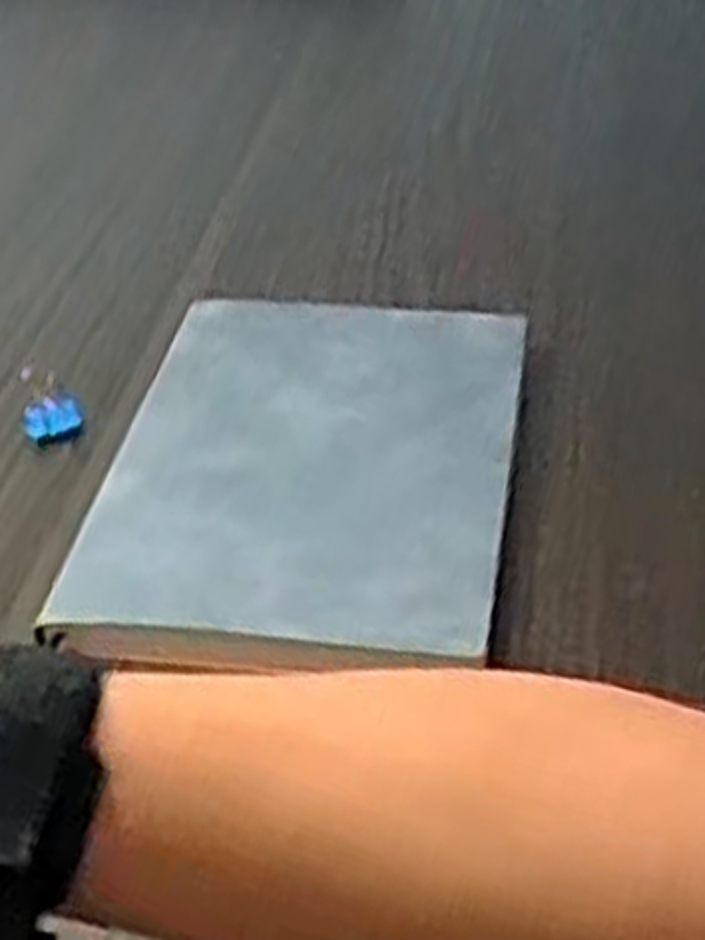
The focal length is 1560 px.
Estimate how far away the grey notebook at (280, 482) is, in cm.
58.2
